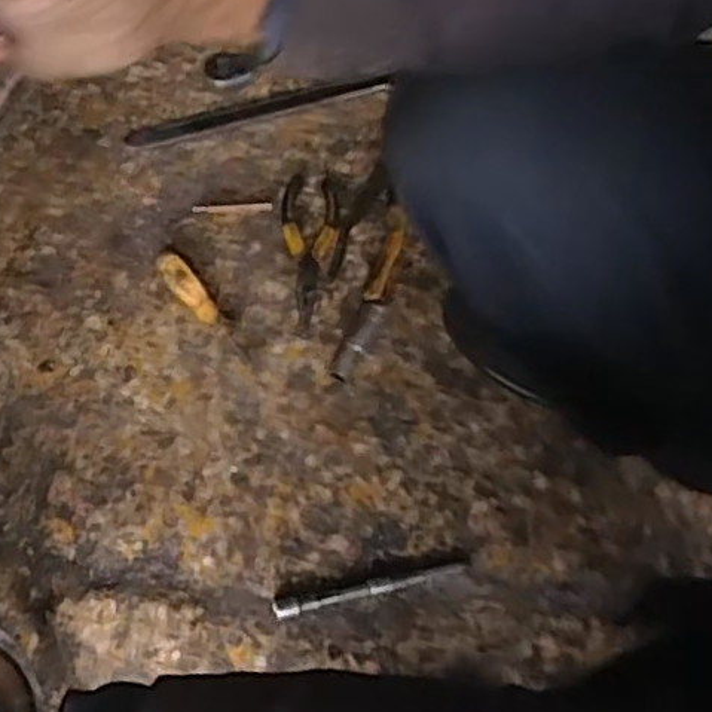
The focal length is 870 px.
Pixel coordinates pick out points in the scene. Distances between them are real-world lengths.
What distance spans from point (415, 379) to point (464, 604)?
18.7 cm

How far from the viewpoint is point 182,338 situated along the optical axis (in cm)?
75.3

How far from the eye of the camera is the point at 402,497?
28.79 inches

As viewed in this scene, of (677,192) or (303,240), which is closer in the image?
(677,192)

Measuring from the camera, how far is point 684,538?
30.27 inches

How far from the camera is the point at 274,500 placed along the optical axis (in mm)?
710

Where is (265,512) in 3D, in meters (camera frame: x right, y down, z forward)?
(-0.075, 0.123, 0.704)

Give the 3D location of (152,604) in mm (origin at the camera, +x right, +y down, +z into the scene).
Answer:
(-155, 187, 656)

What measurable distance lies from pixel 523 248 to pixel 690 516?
42.7 centimetres

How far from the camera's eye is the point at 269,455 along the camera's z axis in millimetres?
724

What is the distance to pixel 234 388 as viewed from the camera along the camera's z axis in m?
0.74

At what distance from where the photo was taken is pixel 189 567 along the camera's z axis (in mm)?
673

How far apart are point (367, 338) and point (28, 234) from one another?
328 millimetres

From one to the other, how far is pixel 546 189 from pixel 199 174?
0.50 metres

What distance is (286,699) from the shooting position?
11.93 inches

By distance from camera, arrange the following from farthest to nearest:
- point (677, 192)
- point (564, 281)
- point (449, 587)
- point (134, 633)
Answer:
point (449, 587) → point (134, 633) → point (564, 281) → point (677, 192)

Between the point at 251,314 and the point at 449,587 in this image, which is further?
the point at 251,314

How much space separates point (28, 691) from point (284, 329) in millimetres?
365

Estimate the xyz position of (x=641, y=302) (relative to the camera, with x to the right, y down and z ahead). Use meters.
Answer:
(0.129, -0.027, 0.439)

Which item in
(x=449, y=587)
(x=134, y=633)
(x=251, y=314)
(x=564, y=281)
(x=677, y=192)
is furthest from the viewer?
(x=251, y=314)

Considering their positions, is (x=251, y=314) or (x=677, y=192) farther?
(x=251, y=314)

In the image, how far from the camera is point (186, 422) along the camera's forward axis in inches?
28.45
